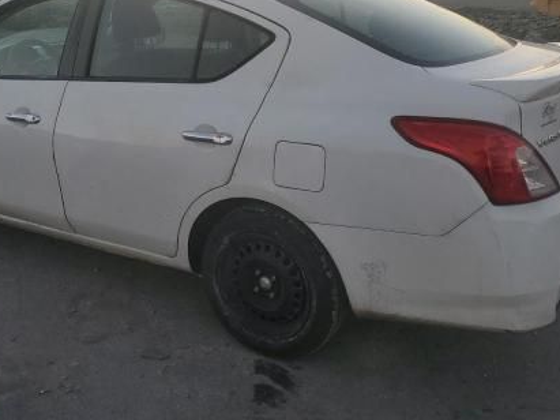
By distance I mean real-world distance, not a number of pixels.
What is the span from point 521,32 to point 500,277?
44.5 feet

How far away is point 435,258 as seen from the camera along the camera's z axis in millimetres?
2561

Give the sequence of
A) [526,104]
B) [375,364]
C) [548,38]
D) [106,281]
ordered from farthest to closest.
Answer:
[548,38] → [106,281] → [375,364] → [526,104]

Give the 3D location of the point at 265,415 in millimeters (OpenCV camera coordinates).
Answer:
(-62, 792, 2759)

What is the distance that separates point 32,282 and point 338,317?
1843 millimetres

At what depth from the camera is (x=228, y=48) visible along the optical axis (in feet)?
9.65

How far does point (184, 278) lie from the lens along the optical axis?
3890 millimetres

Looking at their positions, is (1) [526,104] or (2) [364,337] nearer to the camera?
(1) [526,104]

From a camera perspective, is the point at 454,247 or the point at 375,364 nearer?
the point at 454,247

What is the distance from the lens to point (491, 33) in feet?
11.8

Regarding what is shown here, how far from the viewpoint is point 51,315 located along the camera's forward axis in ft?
11.3

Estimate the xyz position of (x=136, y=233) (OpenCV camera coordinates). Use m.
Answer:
(-0.67, 0.11, 3.25)

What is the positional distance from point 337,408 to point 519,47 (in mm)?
1934

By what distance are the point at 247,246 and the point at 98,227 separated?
0.85 m

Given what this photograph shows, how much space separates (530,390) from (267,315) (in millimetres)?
1099

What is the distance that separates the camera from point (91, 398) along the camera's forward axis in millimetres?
2823

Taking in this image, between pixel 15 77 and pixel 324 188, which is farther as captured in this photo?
pixel 15 77

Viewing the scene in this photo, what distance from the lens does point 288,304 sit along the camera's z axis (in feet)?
9.74

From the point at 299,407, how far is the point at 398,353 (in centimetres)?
61

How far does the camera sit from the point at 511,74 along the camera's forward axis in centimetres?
278

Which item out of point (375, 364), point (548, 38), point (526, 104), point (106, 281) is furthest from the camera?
point (548, 38)

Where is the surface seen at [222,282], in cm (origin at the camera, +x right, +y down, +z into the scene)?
(-25, 32, 309)

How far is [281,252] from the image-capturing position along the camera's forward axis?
289 cm
